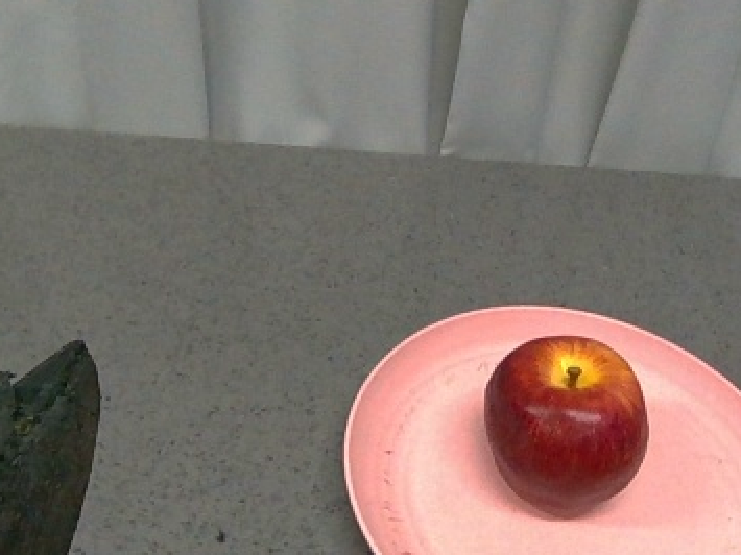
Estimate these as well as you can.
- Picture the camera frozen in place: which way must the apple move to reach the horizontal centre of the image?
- Left.
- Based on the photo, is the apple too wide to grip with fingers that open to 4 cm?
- Yes.
